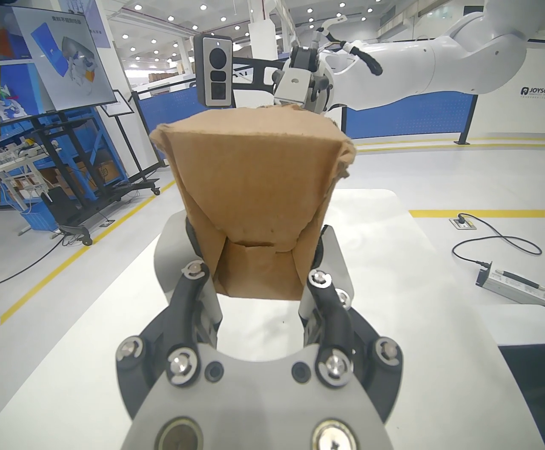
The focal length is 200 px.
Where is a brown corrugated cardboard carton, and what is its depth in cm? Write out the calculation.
Pixel: (256, 177)
Opposite edges: (194, 227), (353, 158)
Size in the image = √((353 − 194)² + (227 − 158)²) = 173 px
Physical size ≈ 7.5 cm
Depth = focal length × physical size / size in the image = 200 × 7.5 / 173 = 8.7 cm
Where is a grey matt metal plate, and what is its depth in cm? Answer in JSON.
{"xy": [256, 407], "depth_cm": 4.9}
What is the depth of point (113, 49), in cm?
249.2
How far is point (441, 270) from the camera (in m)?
0.322
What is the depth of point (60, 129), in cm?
173.4
